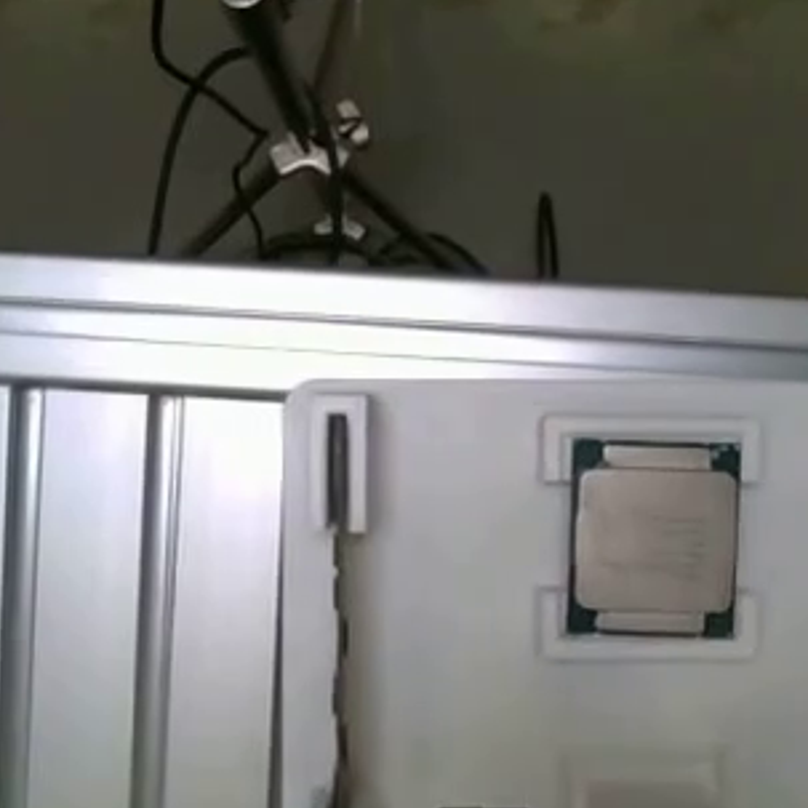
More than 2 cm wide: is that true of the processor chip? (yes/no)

Yes.

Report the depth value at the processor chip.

27.7 cm.

